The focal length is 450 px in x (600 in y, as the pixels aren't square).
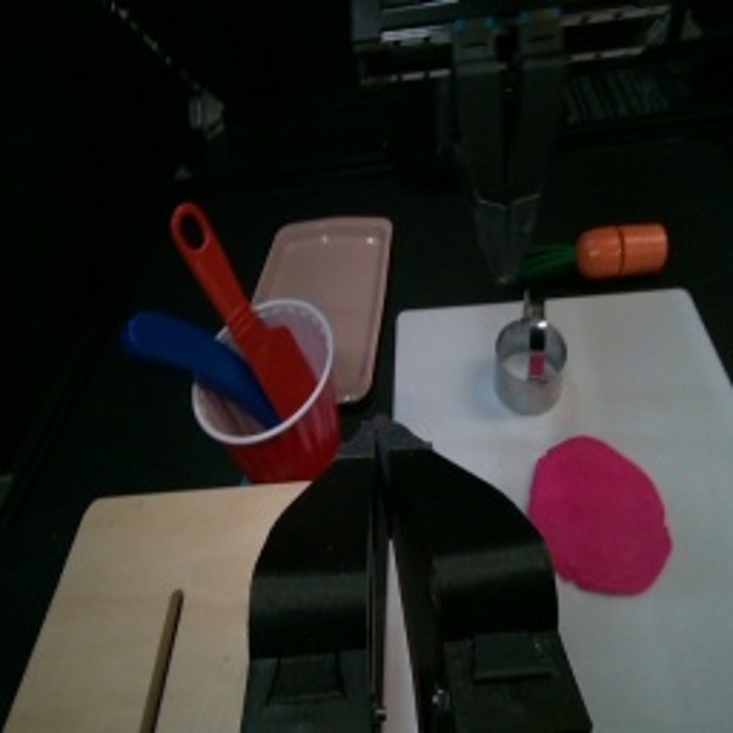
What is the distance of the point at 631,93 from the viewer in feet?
1.824

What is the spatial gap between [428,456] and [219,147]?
0.667 m

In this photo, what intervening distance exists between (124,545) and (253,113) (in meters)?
0.594

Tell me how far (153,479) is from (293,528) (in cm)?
34.7

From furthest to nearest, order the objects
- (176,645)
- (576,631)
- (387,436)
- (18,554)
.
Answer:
(18,554)
(576,631)
(176,645)
(387,436)

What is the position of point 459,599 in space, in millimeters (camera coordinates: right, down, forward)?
(15, 28, 71)

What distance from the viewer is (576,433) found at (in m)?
0.333

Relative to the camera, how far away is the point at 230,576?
0.213 m

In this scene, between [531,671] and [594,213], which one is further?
[594,213]

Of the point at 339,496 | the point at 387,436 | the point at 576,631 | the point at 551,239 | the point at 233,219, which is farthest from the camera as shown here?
the point at 233,219

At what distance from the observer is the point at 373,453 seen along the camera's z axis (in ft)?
0.377

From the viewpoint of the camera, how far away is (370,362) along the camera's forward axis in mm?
396

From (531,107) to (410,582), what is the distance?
17.6 cm

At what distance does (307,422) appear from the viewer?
0.268 meters

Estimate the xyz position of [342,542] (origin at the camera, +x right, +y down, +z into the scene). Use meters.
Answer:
(-0.004, 0.023, 0.079)

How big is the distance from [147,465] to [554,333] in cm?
35.0

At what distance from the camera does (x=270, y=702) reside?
0.066 m

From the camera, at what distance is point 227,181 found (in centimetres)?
61.0

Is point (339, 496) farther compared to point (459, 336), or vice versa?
point (459, 336)

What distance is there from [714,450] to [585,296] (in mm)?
139

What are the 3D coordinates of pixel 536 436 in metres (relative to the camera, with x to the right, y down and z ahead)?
(0.129, 0.040, 0.338)

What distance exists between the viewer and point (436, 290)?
442 millimetres

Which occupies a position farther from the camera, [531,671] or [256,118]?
[256,118]
